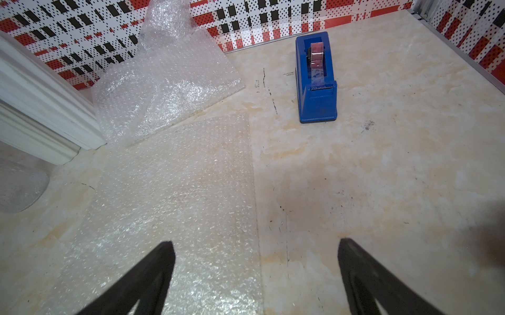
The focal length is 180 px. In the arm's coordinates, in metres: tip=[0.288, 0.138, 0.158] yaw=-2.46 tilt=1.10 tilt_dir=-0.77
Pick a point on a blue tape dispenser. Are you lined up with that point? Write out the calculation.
Blue tape dispenser: pixel (317, 79)
Going straight down, the gripper lands at: (282, 275)
Offset right in the image ≈ 0.083 m
Offset up in the image ≈ 0.247 m
Image right, in the arm's axes = (cos(yaw), sin(yaw)) = (cos(-2.46), sin(-2.46)) = (-0.777, -0.630)
Image up, in the arm's axes = (-sin(yaw), cos(yaw)) = (0.630, -0.777)
Move = offset right × image right + offset up × image up = 0.083 × (-0.777, -0.630) + 0.247 × (0.630, -0.777) = (0.091, -0.244) m
Target = tip + move = (0.288, 0.138) + (0.091, -0.244) = (0.379, -0.106) m
Length of the move = √(0.091² + (-0.244)²) = 0.260 m
Lined up (within 0.02 m)? 0.260 ≥ 0.02, so no
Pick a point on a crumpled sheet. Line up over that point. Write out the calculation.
Crumpled sheet: pixel (163, 82)
Going straight down, the gripper lands at: (282, 275)
Offset right in the image ≈ -0.207 m
Offset up in the image ≈ 0.305 m
Image right, in the arm's axes = (cos(yaw), sin(yaw)) = (cos(-2.46), sin(-2.46)) = (-0.777, -0.630)
Image up, in the arm's axes = (-sin(yaw), cos(yaw)) = (0.630, -0.777)
Move = offset right × image right + offset up × image up = -0.207 × (-0.777, -0.630) + 0.305 × (0.630, -0.777) = (0.353, -0.107) m
Target = tip + move = (0.288, 0.138) + (0.353, -0.107) = (0.641, 0.031) m
Length of the move = √(0.353² + (-0.107)²) = 0.369 m
Lined up before moving (within 0.02 m)? 0.369 ≥ 0.02, so no
